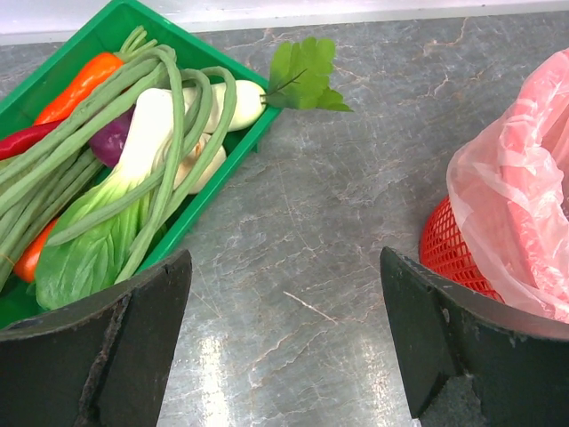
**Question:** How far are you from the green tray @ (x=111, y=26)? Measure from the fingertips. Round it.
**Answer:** ~42 centimeters.

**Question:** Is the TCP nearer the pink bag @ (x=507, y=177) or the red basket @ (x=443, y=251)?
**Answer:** The pink bag.

